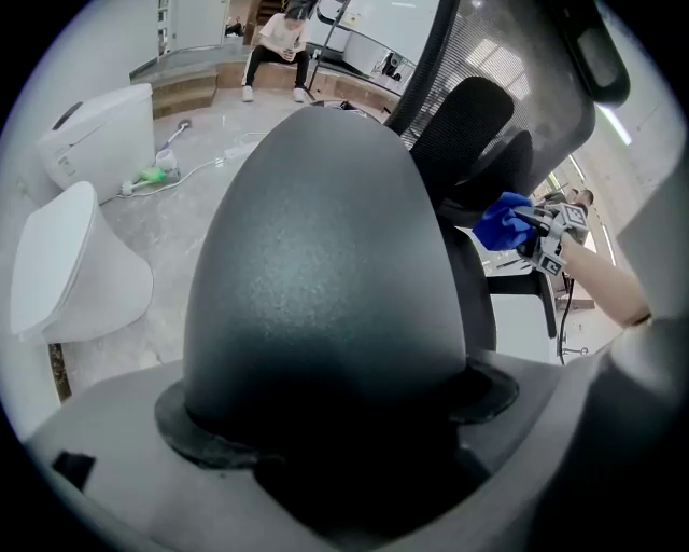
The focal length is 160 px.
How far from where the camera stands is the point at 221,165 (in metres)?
0.667

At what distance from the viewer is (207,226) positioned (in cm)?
57.6

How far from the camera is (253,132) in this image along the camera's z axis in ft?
2.650

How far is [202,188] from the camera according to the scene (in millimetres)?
602

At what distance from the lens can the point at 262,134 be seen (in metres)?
0.826

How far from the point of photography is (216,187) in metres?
0.633

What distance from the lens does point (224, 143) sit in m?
0.705

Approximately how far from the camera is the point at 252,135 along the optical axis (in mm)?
795

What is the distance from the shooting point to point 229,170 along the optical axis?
0.678 meters
